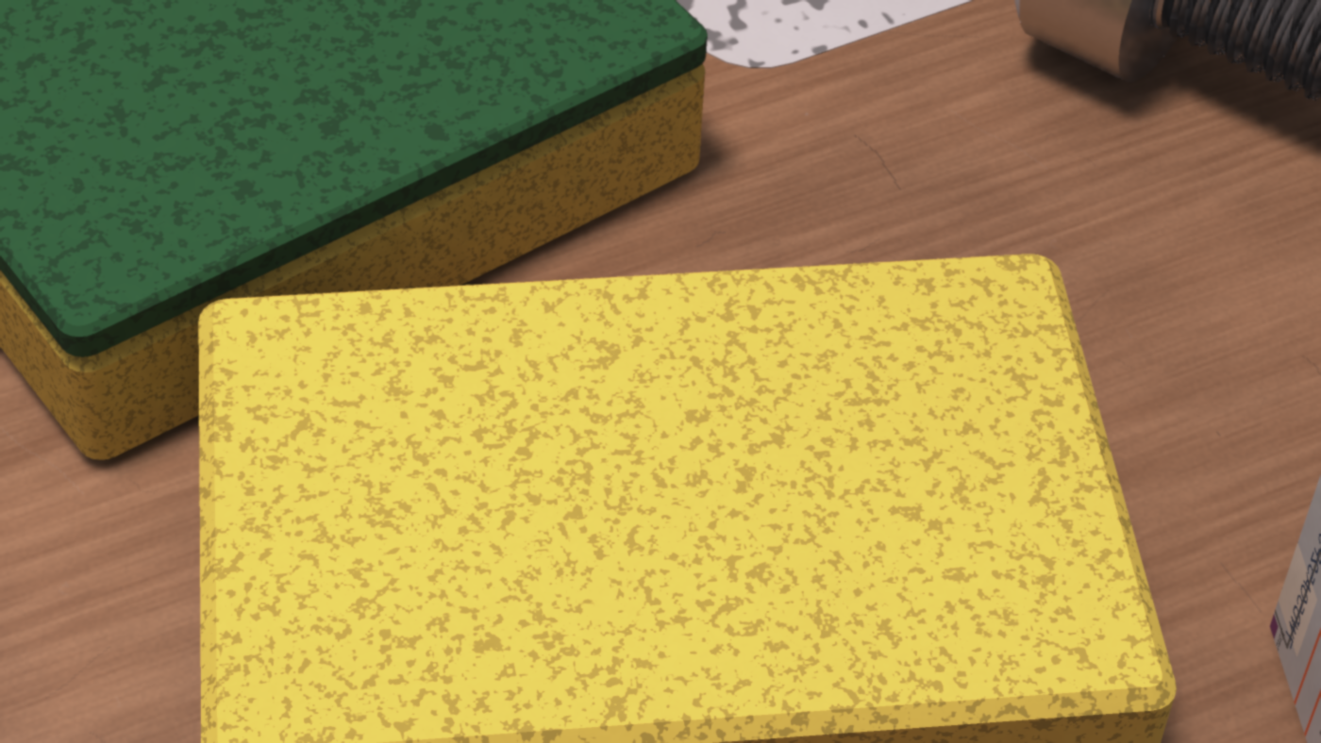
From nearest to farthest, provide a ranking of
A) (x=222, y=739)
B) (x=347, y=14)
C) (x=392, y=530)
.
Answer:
(x=222, y=739), (x=392, y=530), (x=347, y=14)

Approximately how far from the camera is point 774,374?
1.183 ft

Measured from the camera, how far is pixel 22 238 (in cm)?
37.5

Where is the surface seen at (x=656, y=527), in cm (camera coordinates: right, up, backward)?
(-0.1, -1.9, -34.4)

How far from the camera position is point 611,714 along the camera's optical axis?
12.81 inches

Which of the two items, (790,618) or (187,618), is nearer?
(790,618)

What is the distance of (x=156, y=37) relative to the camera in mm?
402

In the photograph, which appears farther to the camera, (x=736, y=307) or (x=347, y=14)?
(x=347, y=14)

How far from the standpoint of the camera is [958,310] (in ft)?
1.211

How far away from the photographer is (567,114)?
397mm

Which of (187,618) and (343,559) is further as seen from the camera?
(187,618)

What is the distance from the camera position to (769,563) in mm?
341

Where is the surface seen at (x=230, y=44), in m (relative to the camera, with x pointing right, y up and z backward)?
(-0.061, 0.047, -0.401)

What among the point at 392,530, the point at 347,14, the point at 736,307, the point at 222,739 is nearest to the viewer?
the point at 222,739

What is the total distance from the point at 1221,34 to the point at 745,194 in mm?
76

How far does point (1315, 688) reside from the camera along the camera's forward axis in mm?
358

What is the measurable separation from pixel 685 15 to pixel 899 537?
0.100m

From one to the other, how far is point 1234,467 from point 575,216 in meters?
0.102

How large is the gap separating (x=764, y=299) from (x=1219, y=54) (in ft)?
0.341

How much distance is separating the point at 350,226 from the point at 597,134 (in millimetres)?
42

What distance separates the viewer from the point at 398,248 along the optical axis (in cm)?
39.3

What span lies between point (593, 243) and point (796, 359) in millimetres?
64

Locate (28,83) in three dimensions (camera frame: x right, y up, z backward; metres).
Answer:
(-0.088, 0.040, -0.395)
